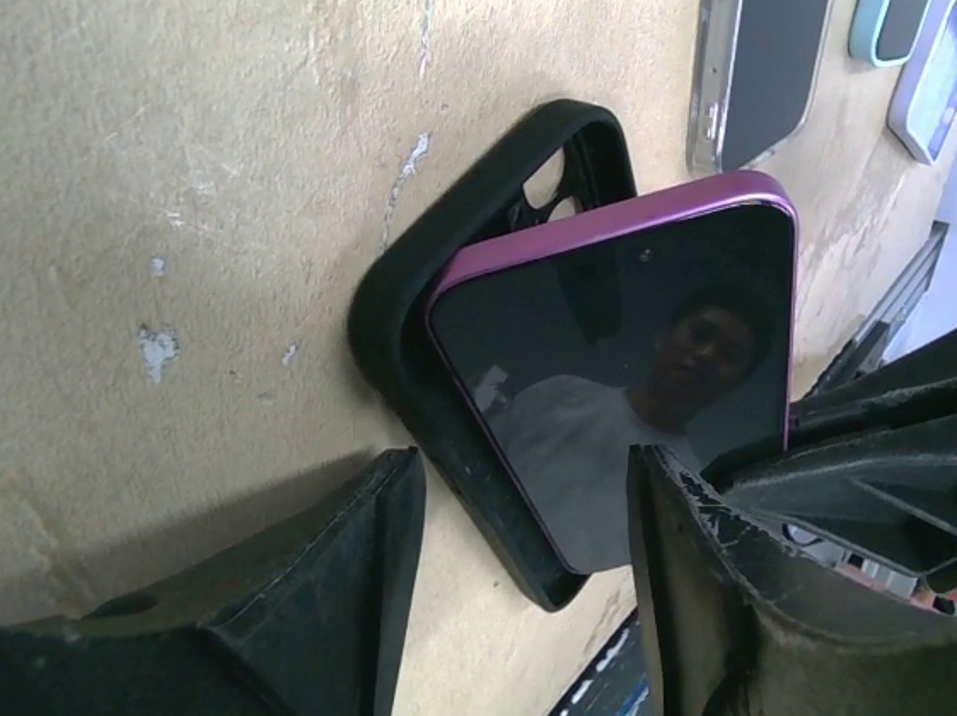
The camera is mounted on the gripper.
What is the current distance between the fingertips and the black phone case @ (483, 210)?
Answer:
That's about 5.1 cm.
